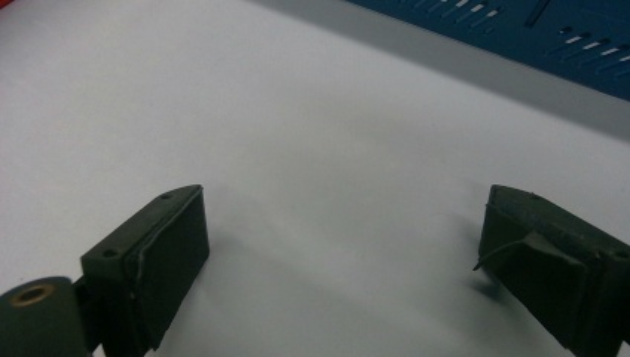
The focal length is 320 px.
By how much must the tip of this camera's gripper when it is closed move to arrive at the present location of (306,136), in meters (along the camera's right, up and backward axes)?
(-0.012, 0.025, -0.009)

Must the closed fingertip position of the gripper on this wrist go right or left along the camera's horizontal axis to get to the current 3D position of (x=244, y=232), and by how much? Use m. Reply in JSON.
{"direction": "left", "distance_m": 0.031}

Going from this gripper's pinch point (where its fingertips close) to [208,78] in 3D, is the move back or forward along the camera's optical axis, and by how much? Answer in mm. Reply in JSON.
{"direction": "forward", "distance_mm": 22}

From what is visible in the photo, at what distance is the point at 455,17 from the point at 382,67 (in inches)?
1.44

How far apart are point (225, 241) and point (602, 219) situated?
117 millimetres

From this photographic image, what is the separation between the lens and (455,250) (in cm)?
10.1

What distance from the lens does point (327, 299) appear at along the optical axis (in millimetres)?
94

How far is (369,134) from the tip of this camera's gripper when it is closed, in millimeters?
29

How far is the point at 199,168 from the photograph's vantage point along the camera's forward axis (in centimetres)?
11.4

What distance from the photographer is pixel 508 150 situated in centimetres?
11.8

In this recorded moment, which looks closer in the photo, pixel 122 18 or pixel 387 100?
pixel 387 100

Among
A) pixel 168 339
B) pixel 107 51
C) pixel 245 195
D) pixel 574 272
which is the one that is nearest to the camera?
pixel 574 272

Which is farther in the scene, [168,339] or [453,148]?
[453,148]

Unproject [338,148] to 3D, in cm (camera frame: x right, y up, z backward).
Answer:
(0.9, 1.2, -11.9)

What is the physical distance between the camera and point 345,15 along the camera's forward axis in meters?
0.15

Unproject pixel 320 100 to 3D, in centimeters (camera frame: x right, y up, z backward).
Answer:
(0.3, 3.2, -12.9)

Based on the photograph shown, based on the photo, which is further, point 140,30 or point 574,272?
point 140,30

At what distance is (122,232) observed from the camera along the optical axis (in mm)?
65

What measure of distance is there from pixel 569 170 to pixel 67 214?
0.17 metres

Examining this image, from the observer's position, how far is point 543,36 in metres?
0.12

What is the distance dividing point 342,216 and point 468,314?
47mm

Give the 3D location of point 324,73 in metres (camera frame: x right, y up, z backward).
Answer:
(0.005, 0.045, -0.135)

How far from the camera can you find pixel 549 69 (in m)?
0.13

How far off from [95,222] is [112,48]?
8.4 cm

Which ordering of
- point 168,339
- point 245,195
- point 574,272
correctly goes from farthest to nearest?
1. point 245,195
2. point 168,339
3. point 574,272

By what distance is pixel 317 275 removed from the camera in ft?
0.32

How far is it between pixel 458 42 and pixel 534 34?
2.9 cm
